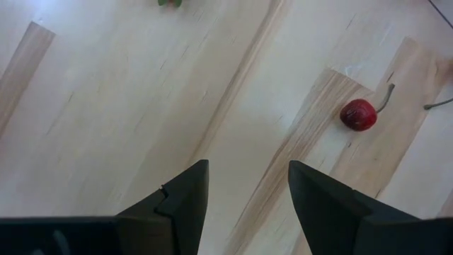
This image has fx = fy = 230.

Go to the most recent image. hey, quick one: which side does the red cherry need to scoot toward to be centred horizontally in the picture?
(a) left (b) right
a
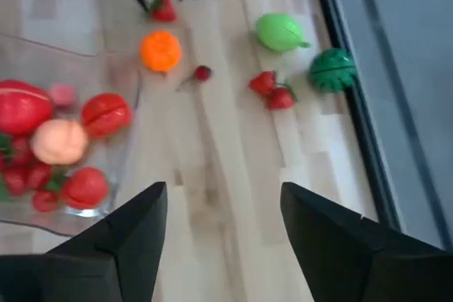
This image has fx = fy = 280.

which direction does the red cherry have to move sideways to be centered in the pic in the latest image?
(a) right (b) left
a
